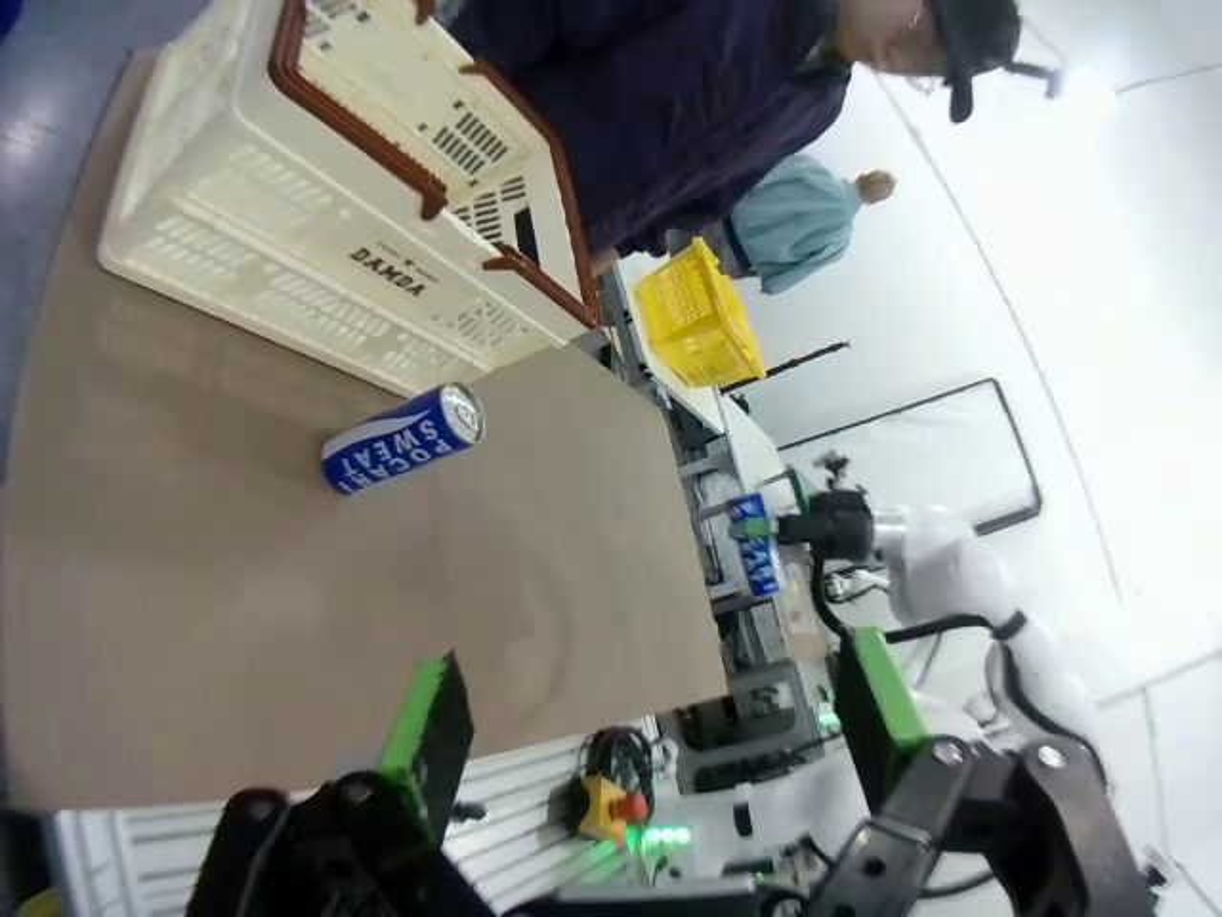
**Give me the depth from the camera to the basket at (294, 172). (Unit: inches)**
around 13.9 inches

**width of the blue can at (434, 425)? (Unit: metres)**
around 0.048 metres

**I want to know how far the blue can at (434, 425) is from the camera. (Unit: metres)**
around 0.488 metres

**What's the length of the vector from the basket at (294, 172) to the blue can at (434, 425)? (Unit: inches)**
around 8.1 inches

